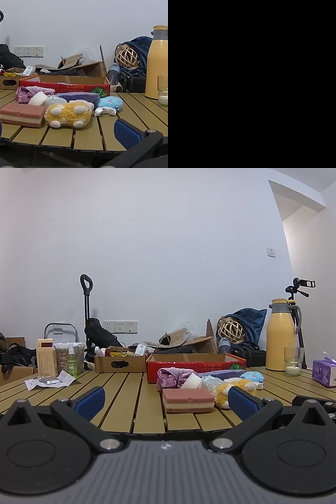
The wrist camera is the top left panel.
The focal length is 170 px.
Compute the depth of the yellow plush at pixel (69, 114) in camera coordinates. 367 mm
How long is the yellow plush at pixel (69, 114) from one end to the other? 102 mm
Find the distance between the blue plush at pixel (110, 103) and the camera. 482 mm
Estimate the yellow plush at pixel (69, 114)'s real width, not how big it looks in the image. 55 mm
checking depth order, the slatted table at pixel (126, 113) or the red cardboard tray at pixel (65, 86) nearer the camera? The slatted table
